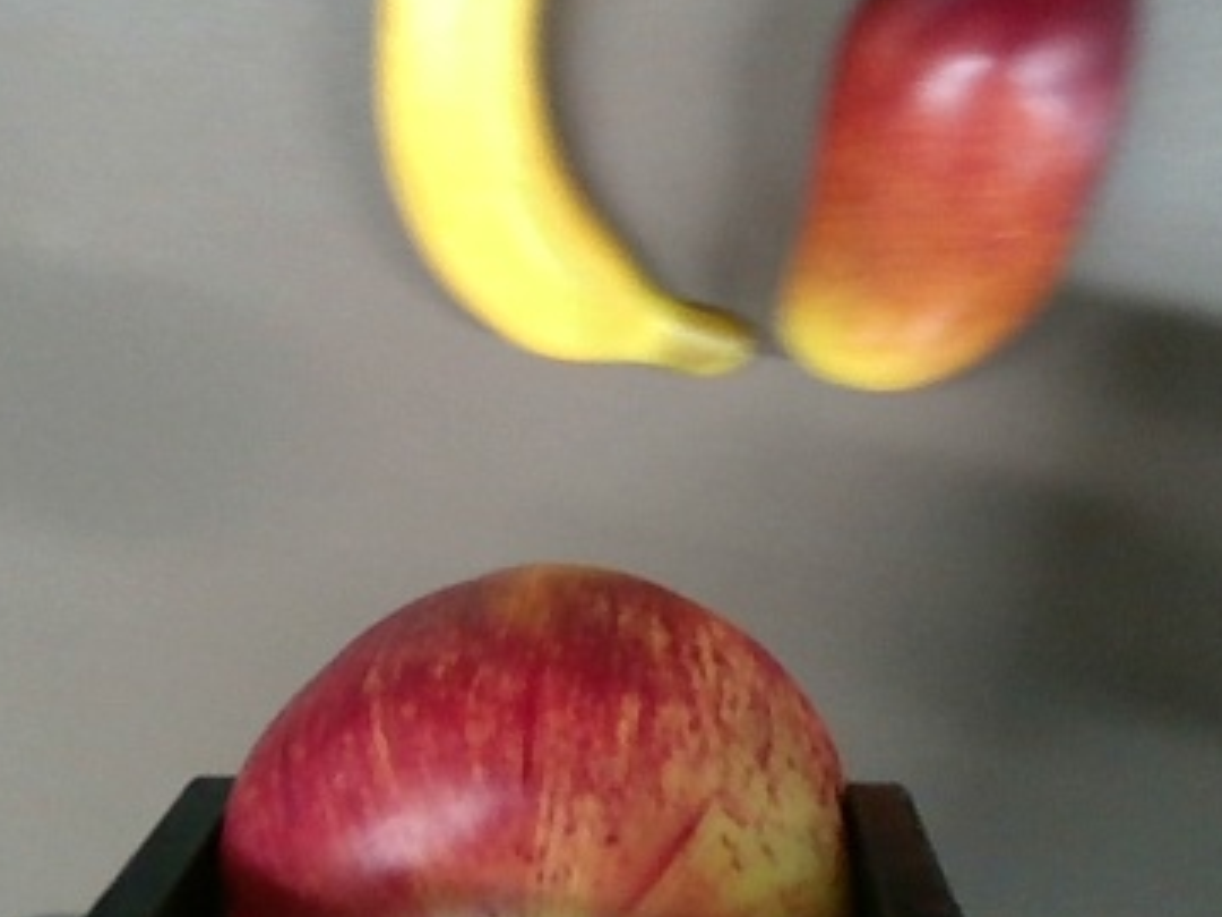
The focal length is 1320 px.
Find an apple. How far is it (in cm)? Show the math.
Position in the image: (531, 857)
Opposite edges: (222, 872), (846, 872)
Apparent size = 846 − 222 = 624 px
True size ≈ 6.5 cm
Depth = focal length × true size ÷ apparent size = 1320 × 6.5 ÷ 624 = 13.8 cm
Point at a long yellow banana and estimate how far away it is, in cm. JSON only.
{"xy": [500, 215], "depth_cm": 30.5}
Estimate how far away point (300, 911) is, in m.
0.130
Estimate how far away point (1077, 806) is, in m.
0.382
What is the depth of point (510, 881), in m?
0.126
